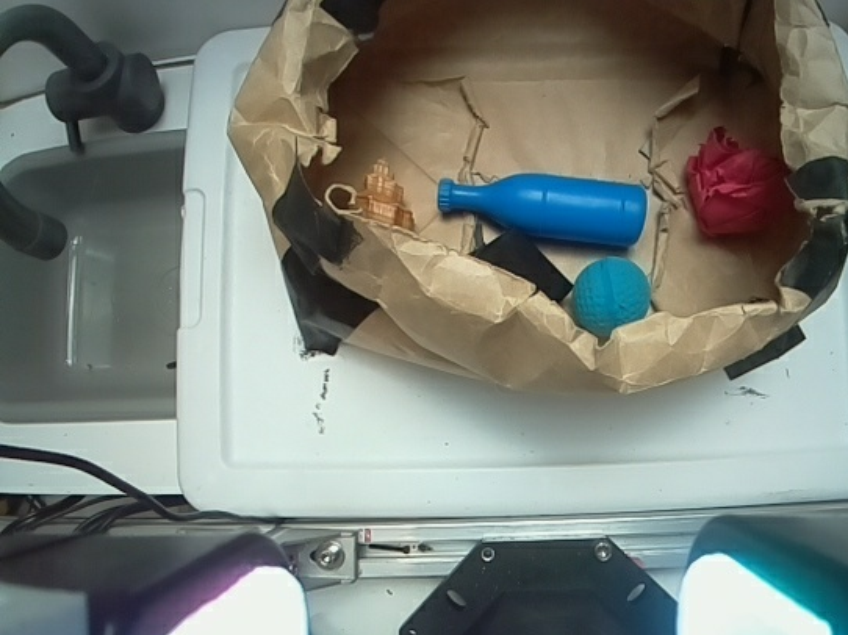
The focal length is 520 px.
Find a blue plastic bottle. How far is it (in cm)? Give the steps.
Position in the image: (579, 210)
Edges: (439, 194), (644, 218)
Size in the image = sqrt((644 - 439)**2 + (218 - 194)**2) = 206 px
Real size ~ 11.0 cm
Depth = focal length * real size / size in the image = 520 * 11.0 / 206 = 27.8 cm
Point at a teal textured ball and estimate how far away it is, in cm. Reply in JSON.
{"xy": [610, 299], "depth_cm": 26.3}
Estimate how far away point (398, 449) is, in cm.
28.3
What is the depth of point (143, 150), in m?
0.299
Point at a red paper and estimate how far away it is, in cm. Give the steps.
Position in the image: (739, 190)
Edges: (731, 138), (747, 232)
Size in the image = sqrt((747 - 731)**2 + (232 - 138)**2) = 95 px
Real size ~ 4.9 cm
Depth = focal length * real size / size in the image = 520 * 4.9 / 95 = 26.8 cm
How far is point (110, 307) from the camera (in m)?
0.293
